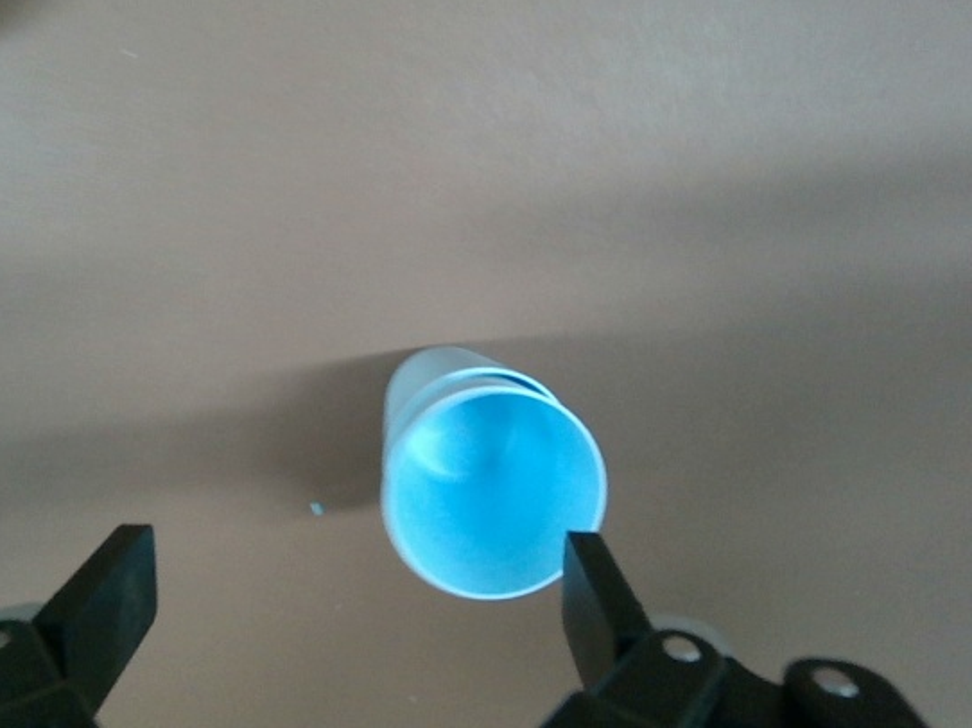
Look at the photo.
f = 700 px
Relative to the TCP, is the blue cup located at (x=492, y=467) off to the right?
yes
What advance is still needed to bring the fingertips level with the blue cup located at (x=492, y=467)?
158 mm
